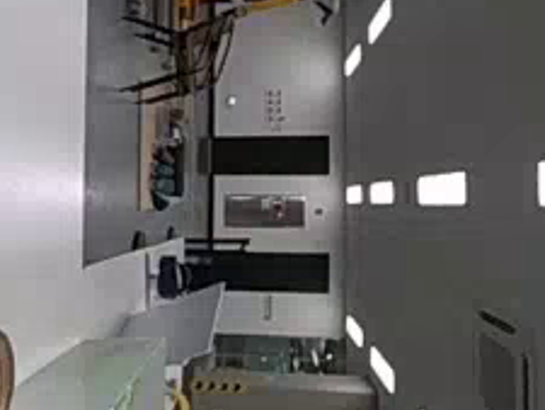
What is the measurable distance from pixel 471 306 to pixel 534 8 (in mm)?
2334

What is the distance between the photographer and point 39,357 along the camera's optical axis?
0.45m

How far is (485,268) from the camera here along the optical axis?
4.37 metres

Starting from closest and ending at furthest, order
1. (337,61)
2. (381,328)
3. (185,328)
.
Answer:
(185,328) → (381,328) → (337,61)

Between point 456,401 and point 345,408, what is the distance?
341.8 cm

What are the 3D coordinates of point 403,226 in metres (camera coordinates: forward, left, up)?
(6.745, -1.542, -0.255)

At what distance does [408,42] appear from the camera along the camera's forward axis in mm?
6636

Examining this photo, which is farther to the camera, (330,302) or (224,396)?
(330,302)

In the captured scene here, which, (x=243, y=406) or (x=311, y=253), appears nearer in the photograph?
(x=243, y=406)

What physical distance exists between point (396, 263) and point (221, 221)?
4.90m

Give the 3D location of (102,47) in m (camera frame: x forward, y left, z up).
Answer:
(3.506, 1.190, 1.112)

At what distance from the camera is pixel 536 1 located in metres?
3.61

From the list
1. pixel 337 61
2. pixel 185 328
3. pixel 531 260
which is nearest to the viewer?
pixel 185 328

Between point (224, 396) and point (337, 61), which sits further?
point (337, 61)

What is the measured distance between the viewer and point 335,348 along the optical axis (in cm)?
1114.7

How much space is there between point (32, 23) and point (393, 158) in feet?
23.45

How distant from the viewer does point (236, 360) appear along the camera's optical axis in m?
11.16

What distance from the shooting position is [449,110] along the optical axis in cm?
519.9

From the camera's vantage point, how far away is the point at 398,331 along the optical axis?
695.5 centimetres

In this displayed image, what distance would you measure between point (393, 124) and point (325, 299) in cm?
490.8

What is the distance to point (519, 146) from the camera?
3.82 meters

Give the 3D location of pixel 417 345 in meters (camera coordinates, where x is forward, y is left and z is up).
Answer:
(6.103, -1.532, -1.519)

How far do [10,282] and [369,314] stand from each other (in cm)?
870.1
